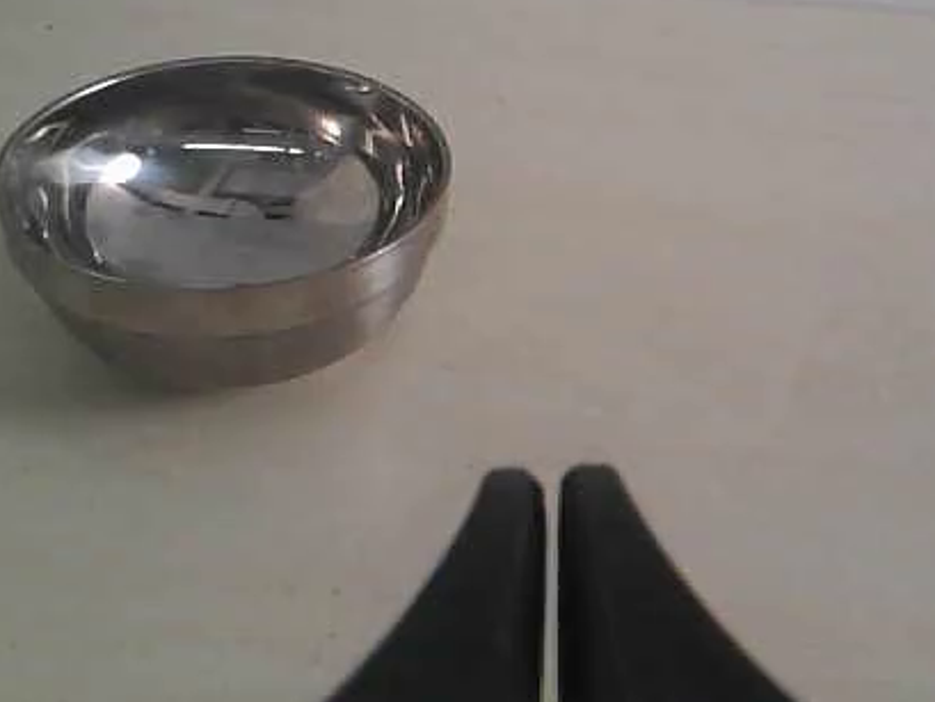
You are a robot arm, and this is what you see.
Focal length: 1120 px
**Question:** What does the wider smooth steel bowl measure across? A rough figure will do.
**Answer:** 13 centimeters

